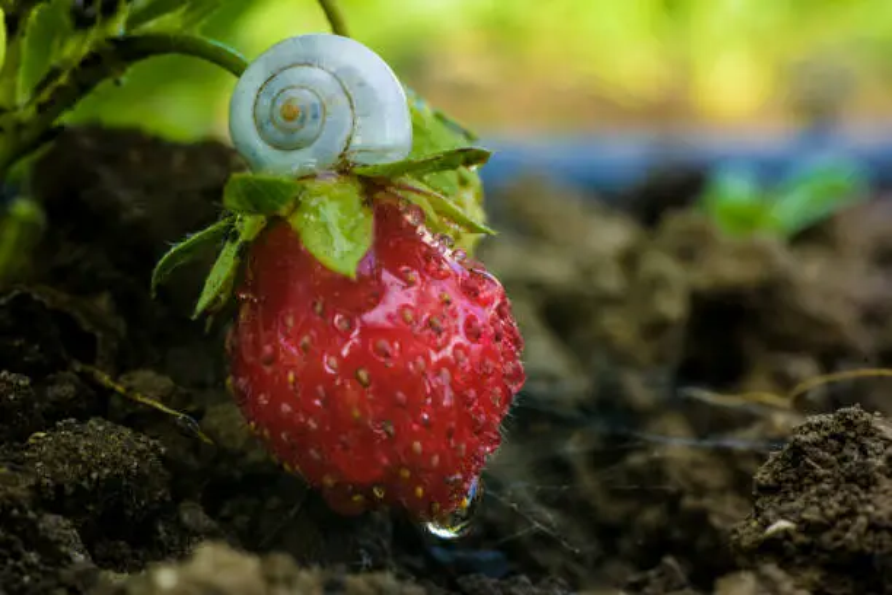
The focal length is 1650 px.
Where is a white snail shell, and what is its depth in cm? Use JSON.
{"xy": [319, 108], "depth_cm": 14.4}
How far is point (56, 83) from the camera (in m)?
0.165
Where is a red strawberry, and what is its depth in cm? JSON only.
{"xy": [376, 366], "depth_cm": 14.3}
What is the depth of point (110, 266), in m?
0.176
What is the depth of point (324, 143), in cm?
14.4
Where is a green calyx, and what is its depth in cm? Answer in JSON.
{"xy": [321, 215], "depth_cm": 14.3}
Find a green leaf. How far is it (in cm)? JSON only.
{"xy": [427, 164], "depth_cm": 14.2}
